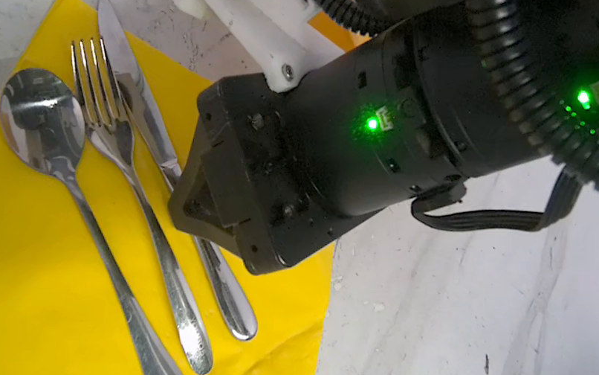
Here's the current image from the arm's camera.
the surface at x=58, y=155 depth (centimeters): 23
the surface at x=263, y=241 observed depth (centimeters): 17
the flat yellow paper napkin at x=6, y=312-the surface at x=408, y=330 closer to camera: flat yellow paper napkin at x=6, y=312
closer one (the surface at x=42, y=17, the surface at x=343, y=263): surface at x=42, y=17
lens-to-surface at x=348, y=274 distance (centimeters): 33
